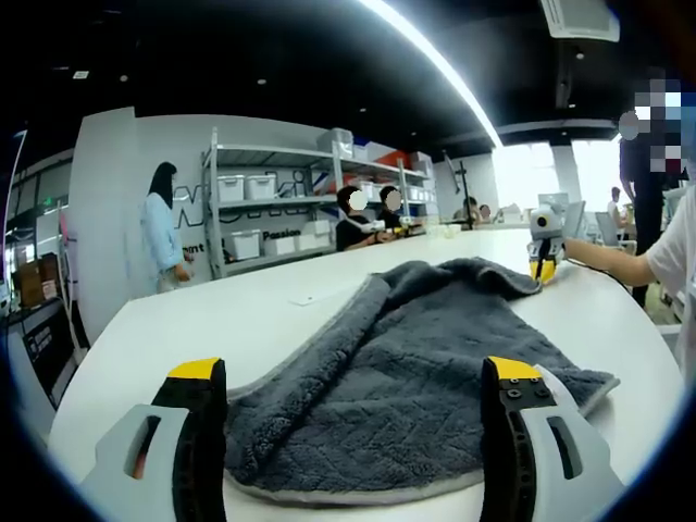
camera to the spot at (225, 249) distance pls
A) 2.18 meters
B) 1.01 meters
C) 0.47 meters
A) 2.18 meters
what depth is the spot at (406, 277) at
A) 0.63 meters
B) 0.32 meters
B) 0.32 meters
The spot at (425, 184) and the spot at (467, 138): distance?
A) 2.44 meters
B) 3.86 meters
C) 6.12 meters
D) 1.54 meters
D) 1.54 meters
